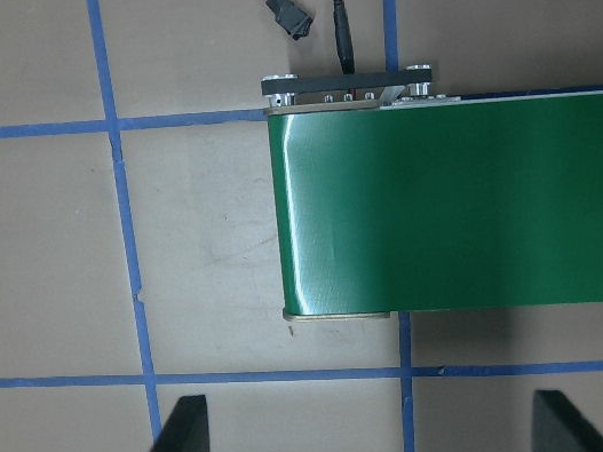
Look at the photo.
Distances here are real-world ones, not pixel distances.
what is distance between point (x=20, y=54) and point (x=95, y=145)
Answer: approx. 9.7 cm
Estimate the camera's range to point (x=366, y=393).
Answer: approx. 49.4 cm
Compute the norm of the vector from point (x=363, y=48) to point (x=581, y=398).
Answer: approx. 36.6 cm
